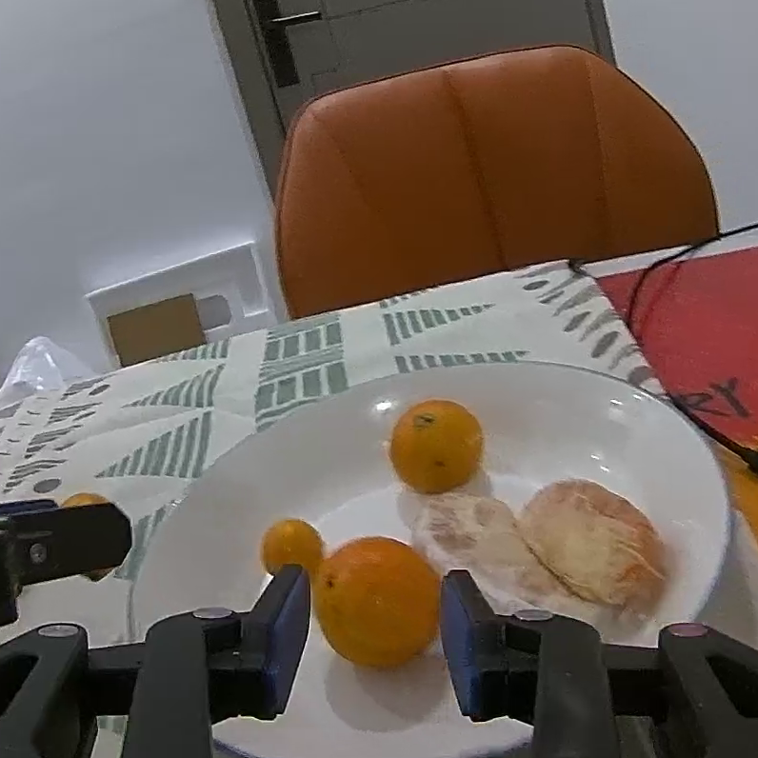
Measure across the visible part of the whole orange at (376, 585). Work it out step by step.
Physical span ≈ 4.2 cm
Edges: (376, 537), (376, 667)
Span in pixels = 667 - 537 = 130 px
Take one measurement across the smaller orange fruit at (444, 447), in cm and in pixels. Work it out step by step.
Physical span ≈ 3.8 cm
Edges: (389, 447), (483, 447)
Span in pixels = 483 - 389 = 94 px
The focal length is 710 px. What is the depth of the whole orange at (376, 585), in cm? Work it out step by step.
Depth = focal length · physical span / span in pixels = 710 · 4.2 / 130 = 22.9 cm
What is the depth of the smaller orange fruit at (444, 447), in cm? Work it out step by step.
Depth = focal length · physical span / span in pixels = 710 · 3.8 / 94 = 28.7 cm
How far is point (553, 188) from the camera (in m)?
0.749
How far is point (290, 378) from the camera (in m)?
0.448
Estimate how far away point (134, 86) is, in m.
1.531
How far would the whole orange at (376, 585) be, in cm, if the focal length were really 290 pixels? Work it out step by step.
Depth = focal length · physical span / span in pixels = 290 · 4.2 / 130 = 9.4 cm
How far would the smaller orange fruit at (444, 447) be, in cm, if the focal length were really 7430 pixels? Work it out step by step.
Depth = focal length · physical span / span in pixels = 7430 · 3.8 / 94 = 300.4 cm
